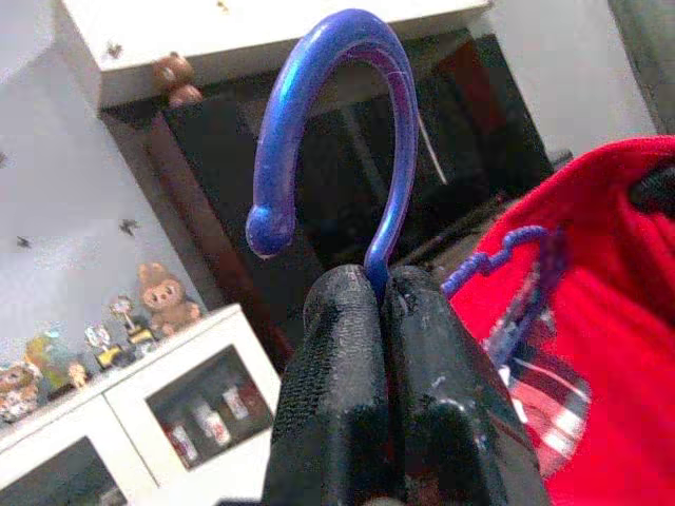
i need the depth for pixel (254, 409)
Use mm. 1135 millimeters.
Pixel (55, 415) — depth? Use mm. 897 millimeters.
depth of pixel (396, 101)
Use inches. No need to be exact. 4 inches.
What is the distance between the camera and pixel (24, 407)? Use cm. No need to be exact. 107 centimeters.
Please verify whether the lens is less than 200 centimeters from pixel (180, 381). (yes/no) Yes.
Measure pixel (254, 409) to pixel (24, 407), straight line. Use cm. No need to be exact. 57 centimeters.
